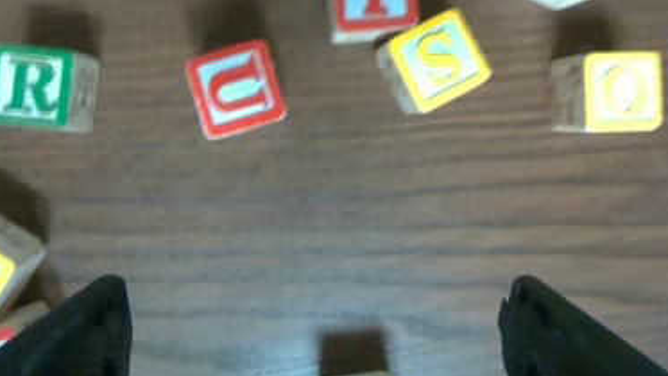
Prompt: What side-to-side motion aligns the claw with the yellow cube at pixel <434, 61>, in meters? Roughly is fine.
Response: right: 0.05 metres

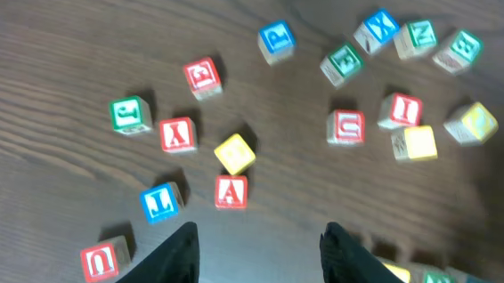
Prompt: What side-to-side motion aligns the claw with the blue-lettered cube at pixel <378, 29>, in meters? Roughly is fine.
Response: right: 0.13 metres

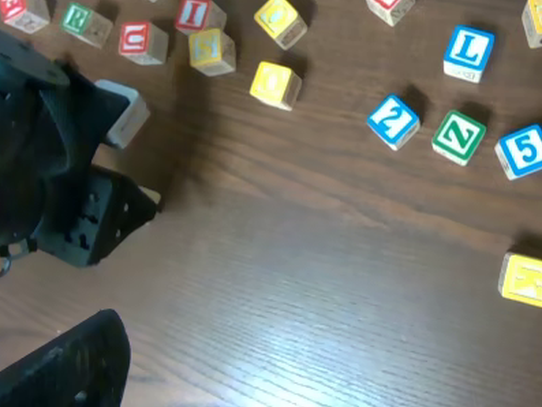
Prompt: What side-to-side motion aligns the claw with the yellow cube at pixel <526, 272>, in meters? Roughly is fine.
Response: right: 0.13 metres

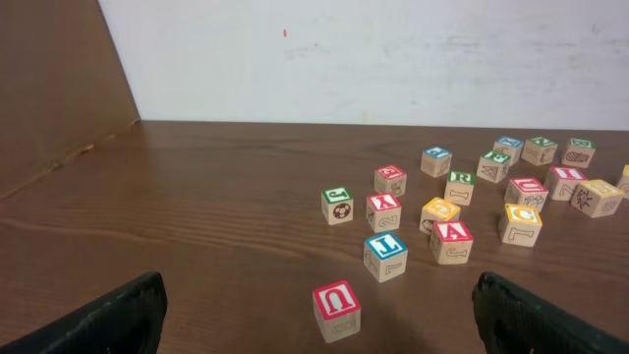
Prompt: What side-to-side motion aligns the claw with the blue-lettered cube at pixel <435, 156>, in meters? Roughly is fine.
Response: right: 0.16 metres

